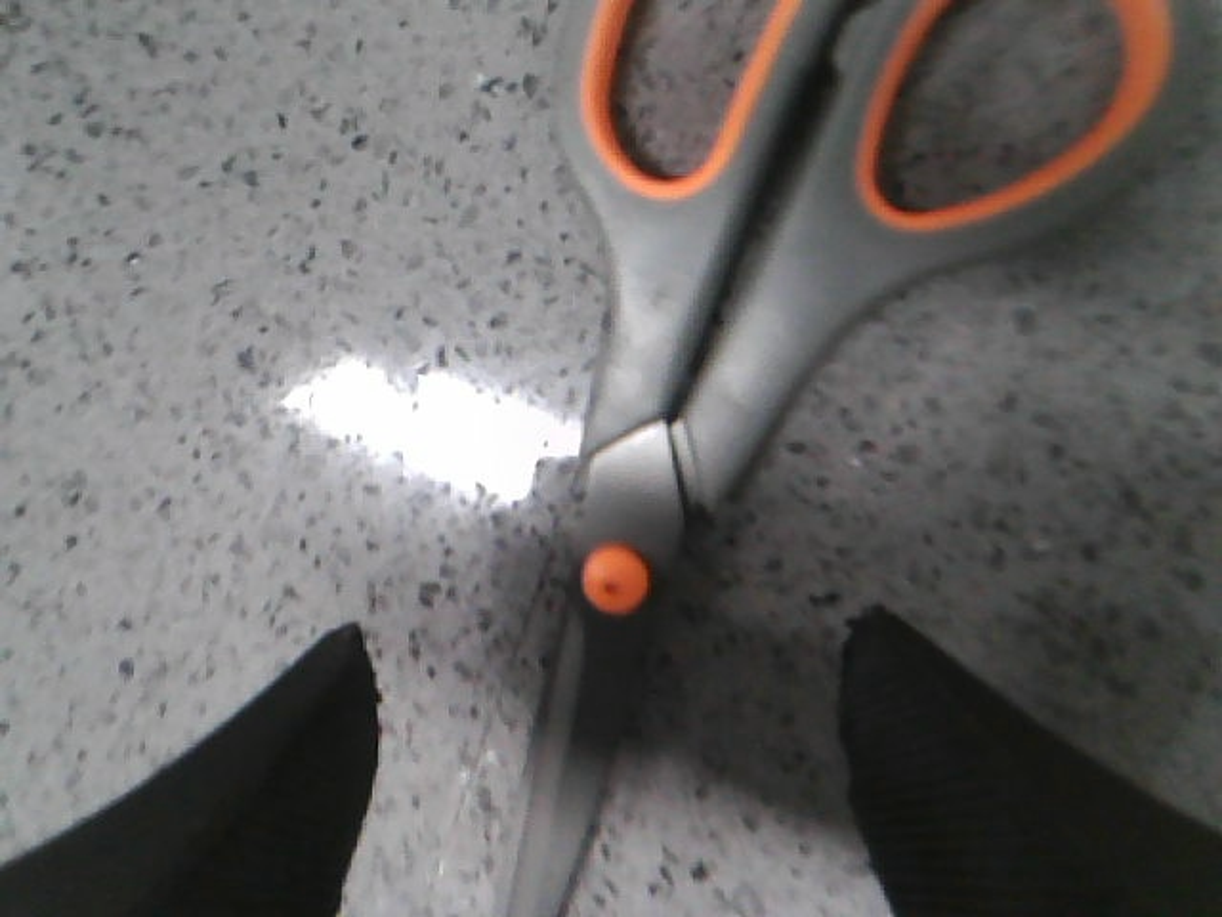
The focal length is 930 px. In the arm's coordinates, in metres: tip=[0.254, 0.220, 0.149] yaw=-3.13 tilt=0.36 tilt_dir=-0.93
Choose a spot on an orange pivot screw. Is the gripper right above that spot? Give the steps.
Orange pivot screw: at (617, 572)
Spot straight below the gripper: (659, 633)
Gap right in the picture ≈ -0.005 m
Gap up in the picture ≈ 0.010 m
Picture right, in the arm's axes = (cos(yaw), sin(yaw)) = (cos(-3.13), sin(-3.13)) = (-1.000, -0.012)
Picture up, in the arm's axes = (-sin(yaw), cos(yaw)) = (0.012, -1.000)
Move = gap right * picture right + gap up * picture up = -0.005 * (-1.000, -0.012) + 0.010 * (0.012, -1.000) = (0.005, -0.010) m
New position = tip + move = (0.254, 0.220) + (0.005, -0.010) = (0.259, 0.210) m
Distance to move = sqrt(0.005^2 + (-0.010)^2) = 0.011 m
Lined up (within 0.02 m)? 0.011 < 0.02, so yes
